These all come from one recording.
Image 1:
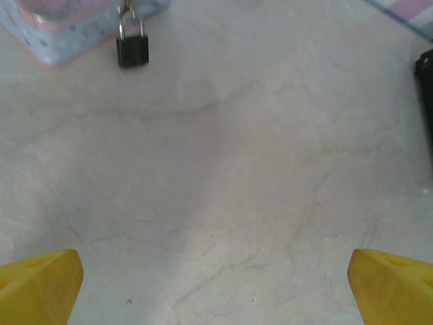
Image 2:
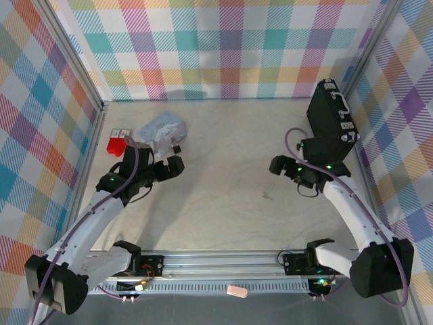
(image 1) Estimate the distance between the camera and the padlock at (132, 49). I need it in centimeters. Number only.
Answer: 26.1
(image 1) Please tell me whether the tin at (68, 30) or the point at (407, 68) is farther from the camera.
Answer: point at (407, 68)
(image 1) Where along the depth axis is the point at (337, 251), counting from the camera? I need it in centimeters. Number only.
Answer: 37.0
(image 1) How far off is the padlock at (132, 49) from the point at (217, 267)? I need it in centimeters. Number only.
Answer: 24.0
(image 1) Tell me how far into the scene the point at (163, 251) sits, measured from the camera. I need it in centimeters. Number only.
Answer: 26.0
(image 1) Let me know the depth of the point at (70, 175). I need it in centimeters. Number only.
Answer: 23.5
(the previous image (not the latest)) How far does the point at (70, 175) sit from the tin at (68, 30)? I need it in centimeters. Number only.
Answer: 11.8
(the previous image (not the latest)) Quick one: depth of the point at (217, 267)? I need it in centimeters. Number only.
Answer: 28.3
